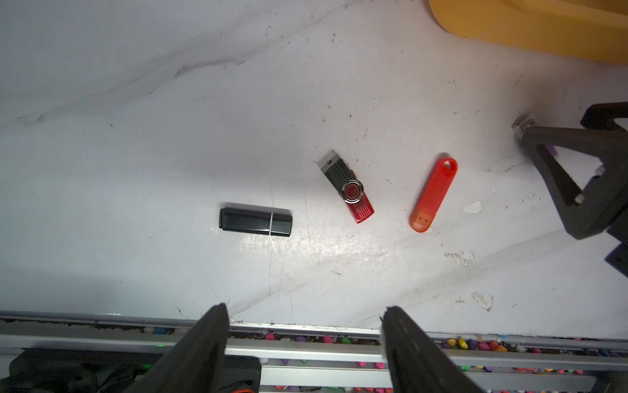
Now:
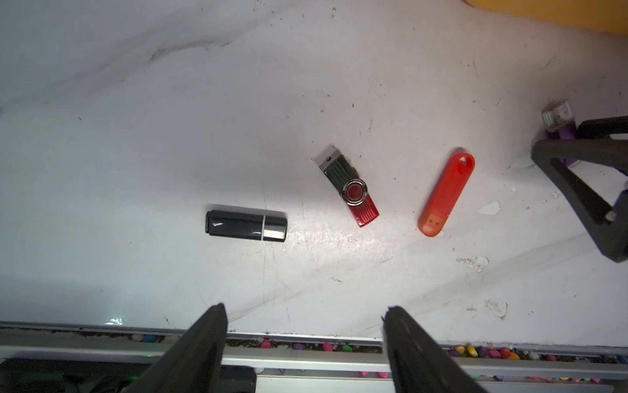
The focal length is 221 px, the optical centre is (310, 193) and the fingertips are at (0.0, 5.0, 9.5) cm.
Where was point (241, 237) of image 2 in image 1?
[250, 232]
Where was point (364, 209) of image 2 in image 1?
[361, 206]
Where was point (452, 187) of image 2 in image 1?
[438, 188]
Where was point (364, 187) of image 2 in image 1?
[361, 187]
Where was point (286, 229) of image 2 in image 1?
[291, 225]
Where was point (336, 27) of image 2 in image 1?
[336, 49]
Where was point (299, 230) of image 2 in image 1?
[303, 226]
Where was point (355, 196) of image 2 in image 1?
[353, 195]
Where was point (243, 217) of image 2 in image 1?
[253, 213]
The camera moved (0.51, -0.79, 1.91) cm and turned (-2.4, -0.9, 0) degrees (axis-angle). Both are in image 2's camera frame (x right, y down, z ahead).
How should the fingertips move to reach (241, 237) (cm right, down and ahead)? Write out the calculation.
Same point in image 1: (250, 232)
Lens distortion: small
Corrected for the turn = (250, 232) rotated by (2.4, 0.9, 0) degrees = (254, 222)
Shift in y = 222 - 237 = -15 px
Pixels from centre = 222 - 193 = 29 px
Depth = (focal length * move down - pixels from centre * move ahead) / shift = (221 * (-0.79) - 29 * 1.91) / (-15) = (-174.59 - 55.39) / (-15) = -229.98 / (-15) = 15.3 cm
Right of the camera ~ -4.8 cm
Down from the camera ~ 2.8 cm
From the fingertips = (right, down, depth) - fingertips = (-4.8, 2.8, 15.3) - (0.0, 5.0, 9.5) = (-4.8, -2.2, 5.8) cm
If I closed now, would that point be between the fingertips? no
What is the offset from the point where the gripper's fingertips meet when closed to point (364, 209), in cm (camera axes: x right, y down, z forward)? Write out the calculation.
Same point in image 1: (361, 206)
Lens distortion: small
Corrected for the turn = (361, 206) rotated by (2.4, 0.9, 0) degrees = (365, 197)
Shift in y = 197 - 209 = -12 px
Pixels from centre = 197 - 193 = 4 px
Depth = (focal length * move down - pixels from centre * move ahead) / shift = (221 * (-0.79) - 4 * 1.91) / (-12) = (-174.59 - 7.64) / (-12) = -182.23 / (-12) = 15.2 cm
Right of the camera = (x - centre x) * depth / focal length = (364 - 310) * 15.2 / 221 = 3.7 cm
Down from the camera = (y - centre y) * depth / focal length = (209 - 193) * 15.2 / 221 = 1.1 cm
From the fingertips = (right, down, depth) - fingertips = (3.7, 1.1, 15.2) - (0.0, 5.0, 9.5) = (3.7, -3.9, 5.7) cm
If I closed now, would that point be between the fingertips? no
